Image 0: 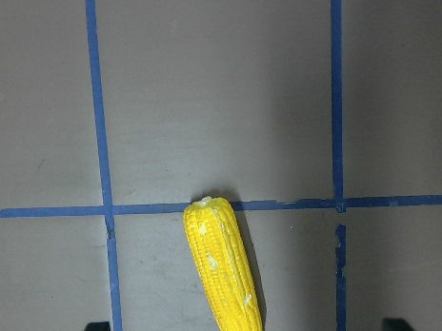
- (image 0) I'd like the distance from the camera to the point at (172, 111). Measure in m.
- Roughly 0.439 m
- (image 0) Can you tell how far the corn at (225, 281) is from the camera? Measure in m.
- Roughly 0.409 m
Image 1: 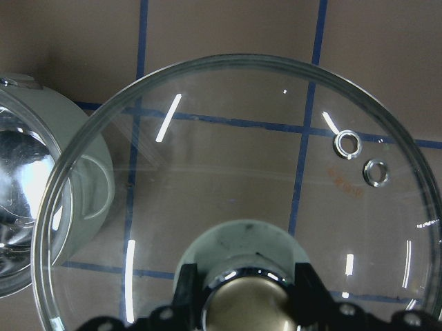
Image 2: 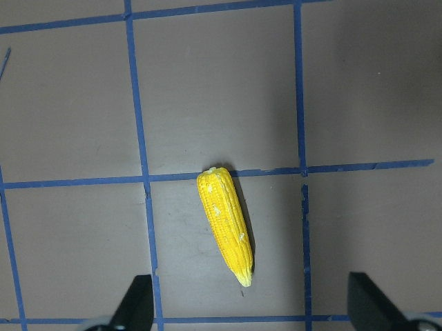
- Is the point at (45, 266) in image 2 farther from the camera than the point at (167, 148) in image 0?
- Yes
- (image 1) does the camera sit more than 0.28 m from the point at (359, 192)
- Yes
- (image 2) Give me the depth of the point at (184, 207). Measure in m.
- Roughly 0.487 m
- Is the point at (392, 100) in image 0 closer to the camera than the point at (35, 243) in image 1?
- No
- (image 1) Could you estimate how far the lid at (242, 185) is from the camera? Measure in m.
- Roughly 0.450 m
